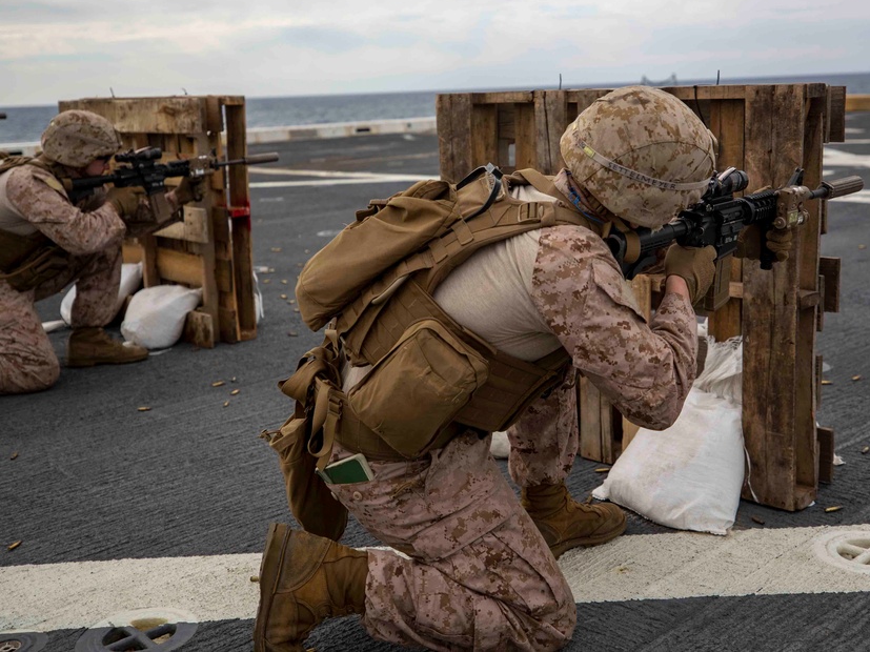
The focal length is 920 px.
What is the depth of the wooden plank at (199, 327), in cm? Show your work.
Endpoints: (200, 310), (200, 348)
Actual span ≈ 24.8 cm
Span in pixels = 348 - 310 = 38 px
Depth = focal length × actual span / span in pixels = 920 × 24.8 / 38 = 600.4 cm
